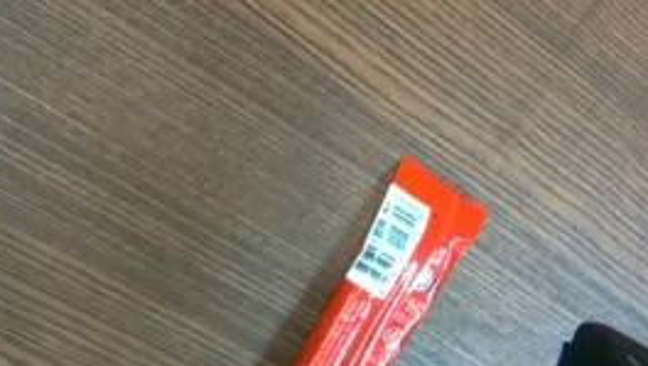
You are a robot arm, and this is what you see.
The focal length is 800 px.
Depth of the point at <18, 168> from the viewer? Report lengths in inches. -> 8.5 inches
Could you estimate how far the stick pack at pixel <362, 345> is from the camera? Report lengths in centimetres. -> 26.3 centimetres
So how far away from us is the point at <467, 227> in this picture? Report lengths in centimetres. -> 27.4 centimetres
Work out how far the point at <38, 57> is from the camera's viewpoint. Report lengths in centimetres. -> 21.1 centimetres
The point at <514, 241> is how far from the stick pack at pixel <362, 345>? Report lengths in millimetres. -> 64 millimetres
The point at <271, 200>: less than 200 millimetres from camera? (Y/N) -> N
